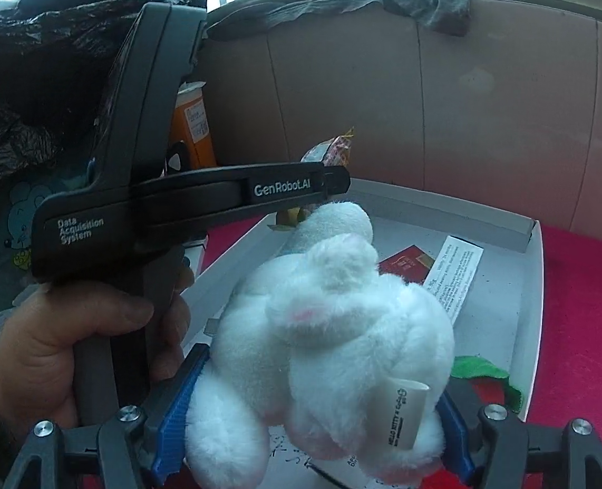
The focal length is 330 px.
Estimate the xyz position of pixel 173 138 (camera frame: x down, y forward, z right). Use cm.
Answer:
(-13.6, 37.7, -16.2)

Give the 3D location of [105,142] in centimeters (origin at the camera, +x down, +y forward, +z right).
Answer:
(-3.4, 8.9, -6.4)

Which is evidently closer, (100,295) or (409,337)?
(409,337)

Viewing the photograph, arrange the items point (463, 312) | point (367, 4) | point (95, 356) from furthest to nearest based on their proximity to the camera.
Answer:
point (367, 4) > point (463, 312) > point (95, 356)

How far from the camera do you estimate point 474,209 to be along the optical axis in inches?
11.43

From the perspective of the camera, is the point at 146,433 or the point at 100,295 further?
the point at 100,295

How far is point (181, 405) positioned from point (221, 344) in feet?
0.074

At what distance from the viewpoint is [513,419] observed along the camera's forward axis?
0.062 m

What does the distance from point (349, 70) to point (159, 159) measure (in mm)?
317

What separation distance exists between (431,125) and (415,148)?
38mm

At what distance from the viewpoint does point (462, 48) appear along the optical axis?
0.261m

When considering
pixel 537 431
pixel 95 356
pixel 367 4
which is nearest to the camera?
pixel 537 431

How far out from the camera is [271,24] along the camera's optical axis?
13.50 inches

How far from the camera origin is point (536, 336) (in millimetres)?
163

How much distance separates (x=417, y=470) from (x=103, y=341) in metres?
0.118

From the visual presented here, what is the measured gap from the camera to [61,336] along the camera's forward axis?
84mm

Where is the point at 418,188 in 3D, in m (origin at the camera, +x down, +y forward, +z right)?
(-0.072, 0.389, 0.148)

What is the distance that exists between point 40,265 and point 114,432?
0.052 metres

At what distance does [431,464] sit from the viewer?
6.8 cm

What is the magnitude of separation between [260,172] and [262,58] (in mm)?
363

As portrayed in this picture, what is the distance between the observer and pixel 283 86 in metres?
0.402

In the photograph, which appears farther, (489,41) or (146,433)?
(489,41)

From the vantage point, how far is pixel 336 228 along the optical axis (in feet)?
0.421
